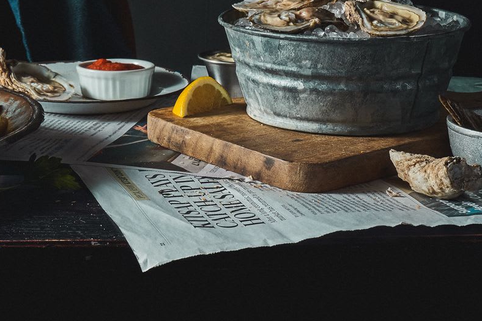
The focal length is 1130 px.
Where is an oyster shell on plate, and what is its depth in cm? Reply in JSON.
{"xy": [27, 77], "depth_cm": 128.9}
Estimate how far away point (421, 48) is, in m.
1.002
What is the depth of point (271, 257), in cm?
85.0
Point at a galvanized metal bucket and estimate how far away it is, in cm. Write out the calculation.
Pixel: (344, 79)
Edge pixels: (238, 77), (448, 79)
Size in the image = √((448 - 238)² + (79 - 77)²) = 210 px
Physical size ≈ 19.0 cm
Distance from the camera = focal length · physical size / size in the image = 1130 · 19.0 / 210 = 102.2 cm
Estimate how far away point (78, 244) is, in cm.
85.2
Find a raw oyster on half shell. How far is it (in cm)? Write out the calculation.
Pixel: (285, 11)
Edge pixels: (235, 9), (331, 13)
Size in the image = √((331 - 235)² + (13 - 9)²) = 96 px
Physical size ≈ 8.9 cm
Distance from the camera = focal length · physical size / size in the image = 1130 · 8.9 / 96 = 104.8 cm
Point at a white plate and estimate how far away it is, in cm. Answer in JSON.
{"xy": [101, 106], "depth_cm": 120.6}
